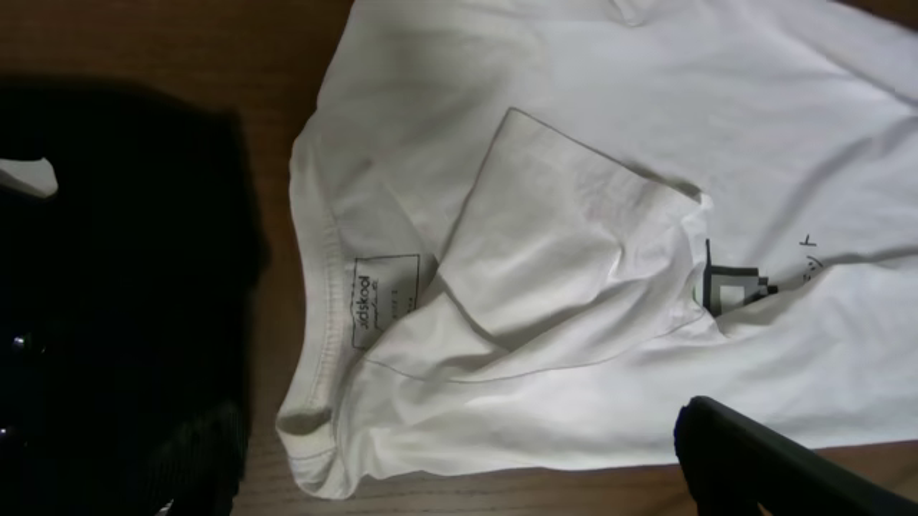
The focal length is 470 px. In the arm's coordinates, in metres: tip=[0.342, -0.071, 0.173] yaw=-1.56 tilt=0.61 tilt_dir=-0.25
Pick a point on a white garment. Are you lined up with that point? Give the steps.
White garment: pixel (743, 98)
Going straight down, the gripper lands at: (404, 355)
Offset right in the picture ≈ 0.234 m
Offset up in the picture ≈ 0.180 m
Picture right, in the arm's axes = (cos(yaw), sin(yaw)) = (cos(-1.56), sin(-1.56)) = (0.011, -1.000)
Picture up, in the arm's axes = (-sin(yaw), cos(yaw)) = (1.000, 0.011)
Move = offset right * picture right + offset up * picture up = 0.234 * (0.011, -1.000) + 0.180 * (1.000, 0.011) = (0.183, -0.232) m
Target = tip + move = (0.342, -0.071) + (0.183, -0.232) = (0.525, -0.303) m
Distance to move = sqrt(0.183^2 + (-0.232)^2) = 0.295 m
Lined up (within 0.02 m)? 0.295 >= 0.02, so no
